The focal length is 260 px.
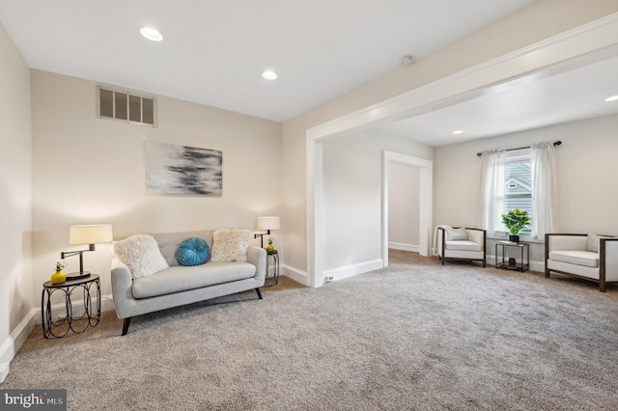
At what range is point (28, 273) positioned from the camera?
262cm

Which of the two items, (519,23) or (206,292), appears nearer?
(519,23)

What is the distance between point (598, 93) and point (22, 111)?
646 centimetres

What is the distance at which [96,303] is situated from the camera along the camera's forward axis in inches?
118

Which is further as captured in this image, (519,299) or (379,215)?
(379,215)

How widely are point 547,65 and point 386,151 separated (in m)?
3.36

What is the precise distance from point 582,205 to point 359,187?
3.74m

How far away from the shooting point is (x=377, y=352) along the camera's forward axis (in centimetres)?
216

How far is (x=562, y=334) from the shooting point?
2.46 metres

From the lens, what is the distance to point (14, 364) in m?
2.01

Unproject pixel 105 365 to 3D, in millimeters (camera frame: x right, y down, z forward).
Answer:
(-1551, 1219, 2014)

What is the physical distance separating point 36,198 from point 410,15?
3.90 metres

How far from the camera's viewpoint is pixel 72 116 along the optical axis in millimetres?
2902

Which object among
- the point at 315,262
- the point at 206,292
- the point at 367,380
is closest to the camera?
the point at 367,380

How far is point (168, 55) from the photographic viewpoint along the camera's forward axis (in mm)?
2533

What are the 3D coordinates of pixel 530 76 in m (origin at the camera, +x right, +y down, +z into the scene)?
(1.59, -0.92, 1.89)

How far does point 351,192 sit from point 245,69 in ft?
8.38

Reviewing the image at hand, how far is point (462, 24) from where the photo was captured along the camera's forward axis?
209cm

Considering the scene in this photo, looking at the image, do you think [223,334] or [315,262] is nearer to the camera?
[223,334]

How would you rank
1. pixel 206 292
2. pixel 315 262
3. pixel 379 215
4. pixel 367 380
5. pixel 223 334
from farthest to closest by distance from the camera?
pixel 379 215 > pixel 315 262 > pixel 206 292 > pixel 223 334 > pixel 367 380

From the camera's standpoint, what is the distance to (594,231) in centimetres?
435

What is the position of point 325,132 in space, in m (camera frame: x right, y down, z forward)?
(0.24, -1.02, 3.68)

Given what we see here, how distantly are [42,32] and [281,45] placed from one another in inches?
77.3
